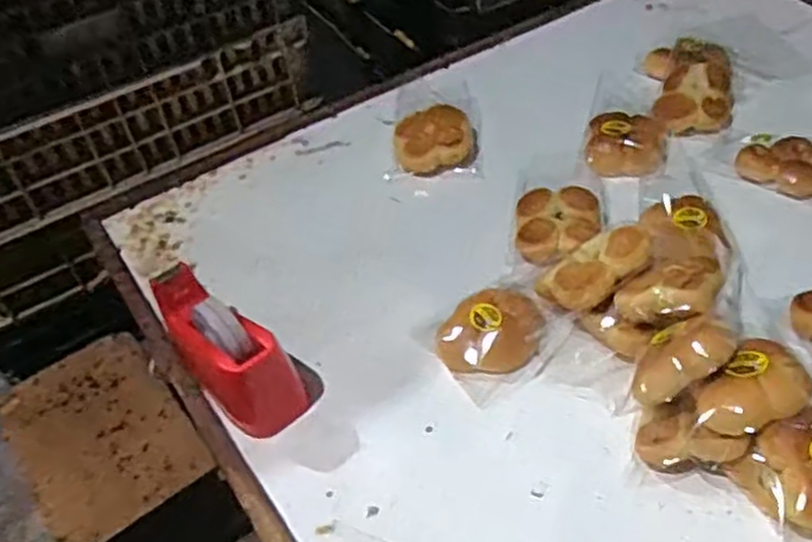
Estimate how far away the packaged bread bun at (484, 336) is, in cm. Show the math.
Edges: (437, 330), (543, 329)
True size ~ 11.7 cm
Size in the image = sqrt((543 - 437)**2 + (330 - 329)**2) = 106 px
Focal length ~ 760 px
Depth = focal length * true size / size in the image = 760 * 11.7 / 106 = 83.9 cm
